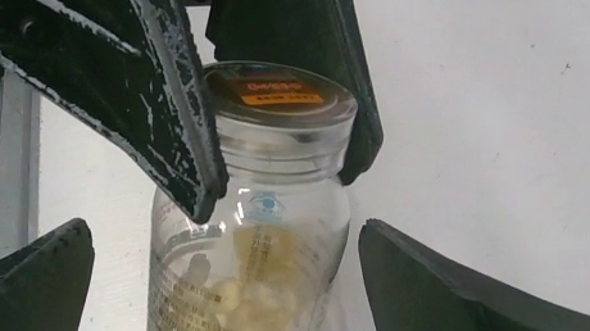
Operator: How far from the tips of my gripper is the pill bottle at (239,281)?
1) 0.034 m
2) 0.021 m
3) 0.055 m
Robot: 1) 0.034 m
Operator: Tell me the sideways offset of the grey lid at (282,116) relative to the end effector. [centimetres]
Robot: right 1.2 cm
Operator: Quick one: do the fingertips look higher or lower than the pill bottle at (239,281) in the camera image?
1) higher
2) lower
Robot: 1) higher
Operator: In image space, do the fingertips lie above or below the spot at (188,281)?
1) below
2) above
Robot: 2) above
